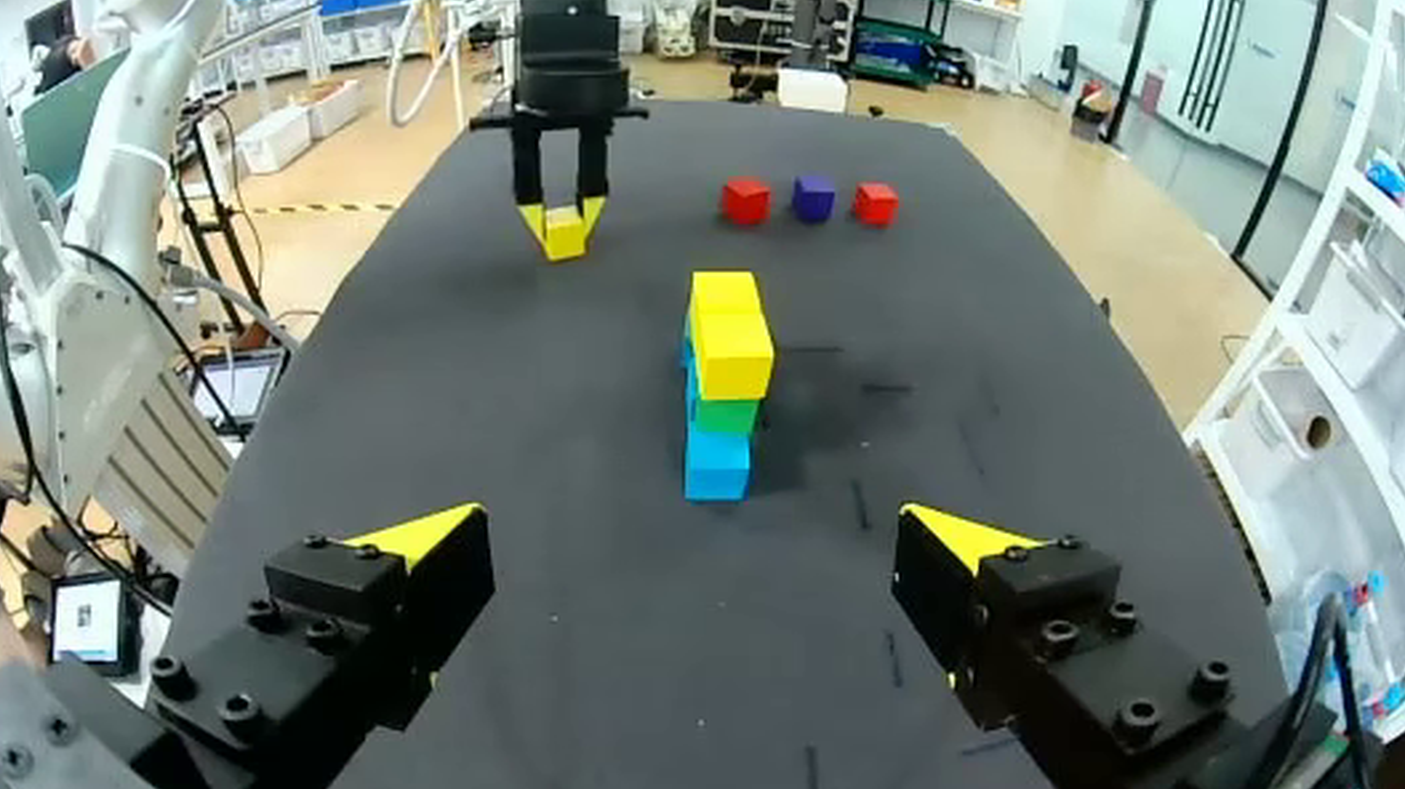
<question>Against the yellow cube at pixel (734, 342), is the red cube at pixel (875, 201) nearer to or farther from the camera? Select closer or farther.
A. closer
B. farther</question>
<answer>B</answer>
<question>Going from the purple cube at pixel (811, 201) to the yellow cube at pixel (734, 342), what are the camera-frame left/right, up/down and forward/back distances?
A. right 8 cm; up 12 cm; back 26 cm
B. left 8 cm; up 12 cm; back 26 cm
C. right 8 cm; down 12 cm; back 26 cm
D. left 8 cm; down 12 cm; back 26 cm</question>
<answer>D</answer>
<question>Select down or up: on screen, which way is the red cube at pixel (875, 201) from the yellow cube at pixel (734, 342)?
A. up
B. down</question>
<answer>A</answer>
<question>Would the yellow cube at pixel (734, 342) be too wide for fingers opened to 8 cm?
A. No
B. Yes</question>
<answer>A</answer>
